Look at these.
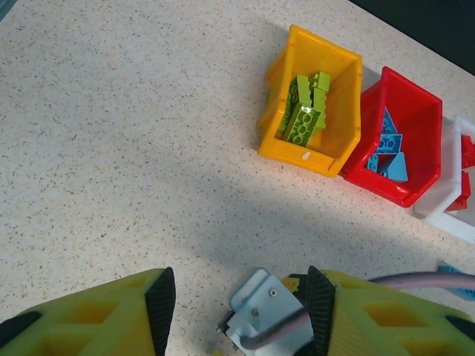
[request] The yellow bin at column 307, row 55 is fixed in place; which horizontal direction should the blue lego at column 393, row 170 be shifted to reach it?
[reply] Left
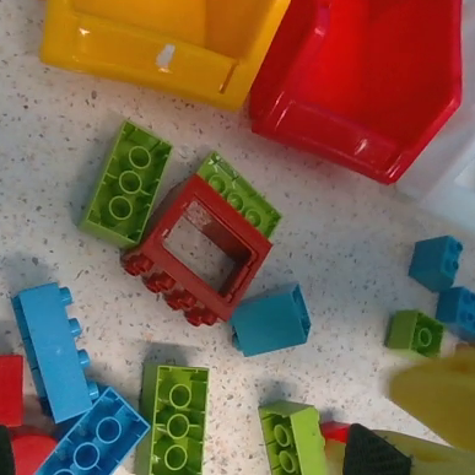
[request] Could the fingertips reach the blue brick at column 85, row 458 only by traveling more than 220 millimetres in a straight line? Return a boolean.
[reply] False
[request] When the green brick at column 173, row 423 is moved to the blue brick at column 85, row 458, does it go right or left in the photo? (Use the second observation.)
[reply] Left
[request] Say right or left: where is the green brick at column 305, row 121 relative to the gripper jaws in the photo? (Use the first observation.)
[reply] Right
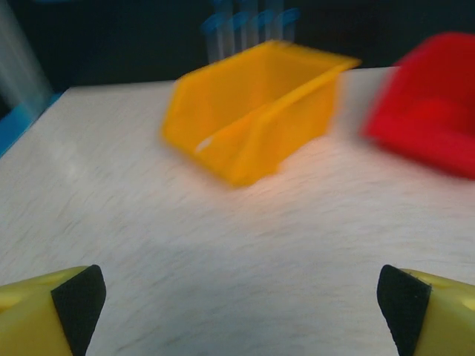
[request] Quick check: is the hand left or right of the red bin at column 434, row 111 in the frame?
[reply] Left
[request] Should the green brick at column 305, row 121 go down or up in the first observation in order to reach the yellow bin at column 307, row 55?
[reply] Up
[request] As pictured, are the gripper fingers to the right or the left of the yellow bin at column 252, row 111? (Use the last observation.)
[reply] Left
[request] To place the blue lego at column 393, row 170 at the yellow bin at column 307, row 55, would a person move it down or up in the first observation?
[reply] Up
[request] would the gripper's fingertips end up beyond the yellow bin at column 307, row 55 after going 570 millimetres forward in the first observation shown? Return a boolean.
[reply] True
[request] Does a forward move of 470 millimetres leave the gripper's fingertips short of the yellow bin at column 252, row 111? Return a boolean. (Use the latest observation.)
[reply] False
